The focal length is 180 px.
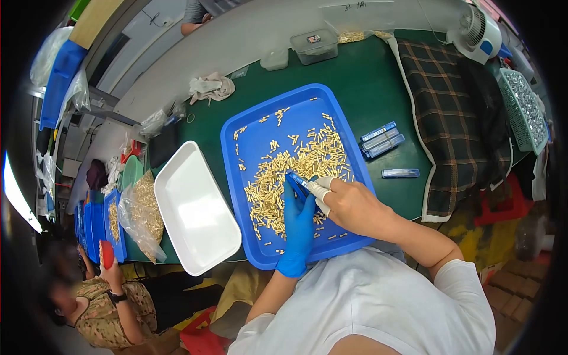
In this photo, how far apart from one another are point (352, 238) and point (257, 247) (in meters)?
0.215

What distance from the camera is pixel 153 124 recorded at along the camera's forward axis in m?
0.502

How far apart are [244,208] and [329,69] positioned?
44.2 centimetres

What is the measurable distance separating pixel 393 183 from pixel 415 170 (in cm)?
6.4

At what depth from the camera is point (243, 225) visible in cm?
40.0

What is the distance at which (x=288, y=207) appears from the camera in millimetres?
311

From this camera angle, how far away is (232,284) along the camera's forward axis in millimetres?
773

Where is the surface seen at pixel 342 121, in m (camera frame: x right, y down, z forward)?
(0.128, -0.136, 0.365)

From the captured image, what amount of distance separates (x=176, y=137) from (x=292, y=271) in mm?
540

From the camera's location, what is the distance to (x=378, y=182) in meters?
0.358

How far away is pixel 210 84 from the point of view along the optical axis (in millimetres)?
479

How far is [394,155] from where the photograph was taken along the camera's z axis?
0.351 meters

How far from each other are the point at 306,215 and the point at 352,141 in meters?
0.184

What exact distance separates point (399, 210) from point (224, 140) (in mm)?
454

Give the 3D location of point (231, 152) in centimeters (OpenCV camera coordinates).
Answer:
(-13.4, -8.2, 45.2)

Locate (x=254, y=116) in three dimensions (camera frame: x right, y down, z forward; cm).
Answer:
(-7.6, -17.9, 45.6)

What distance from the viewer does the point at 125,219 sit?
43.3cm

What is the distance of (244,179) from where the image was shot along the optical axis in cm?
44.4
